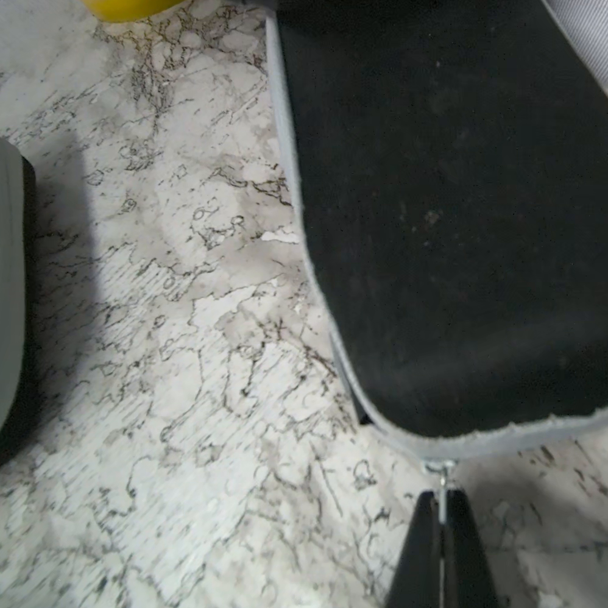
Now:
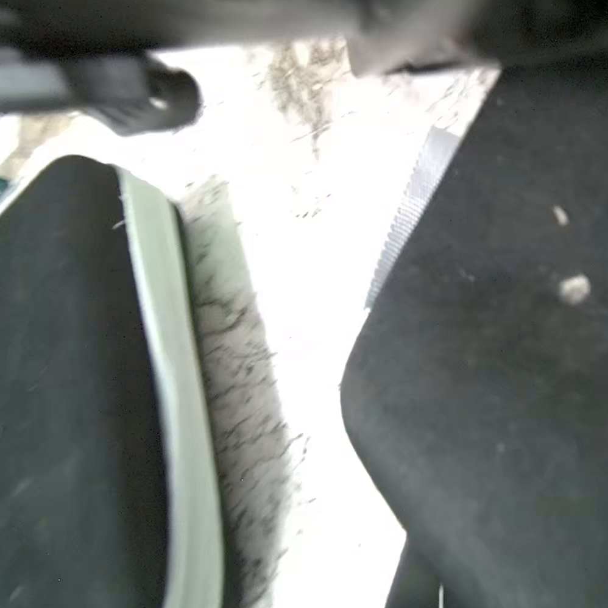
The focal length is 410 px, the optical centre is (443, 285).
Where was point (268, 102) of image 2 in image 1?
[126, 94]
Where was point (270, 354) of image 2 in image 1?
[95, 259]
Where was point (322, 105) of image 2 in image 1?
[167, 95]
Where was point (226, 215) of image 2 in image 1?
[74, 172]
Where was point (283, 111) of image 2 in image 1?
[136, 100]
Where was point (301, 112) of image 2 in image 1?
[150, 100]
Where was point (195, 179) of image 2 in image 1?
[51, 150]
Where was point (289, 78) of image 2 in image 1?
[145, 78]
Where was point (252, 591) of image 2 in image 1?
[48, 415]
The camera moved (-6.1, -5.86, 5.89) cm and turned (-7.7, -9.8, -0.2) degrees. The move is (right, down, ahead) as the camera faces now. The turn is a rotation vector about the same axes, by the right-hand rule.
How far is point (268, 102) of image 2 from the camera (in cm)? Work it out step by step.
Match in image 1: (126, 94)
Lens distortion: small, but non-square pixels can throw off triangulation
Depth by eye: about 19.4 cm
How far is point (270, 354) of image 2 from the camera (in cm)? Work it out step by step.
Match in image 1: (95, 259)
Lens distortion: small
Corrected for the turn = (95, 259) rotated by (7.7, 9.8, 0.2) degrees = (197, 208)
Parallax in y = 208 - 354 = -146 px
Pixels from centre = 208 - 285 = -77 px
Depth = (focal length * move down - pixels from centre * move ahead) / parallax = (410 * (-5.86) - (-77) * 5.89) / (-146) = (-2402.6 - (-453.53)) / (-146) = -1949.07 / (-146) = 13.3 cm
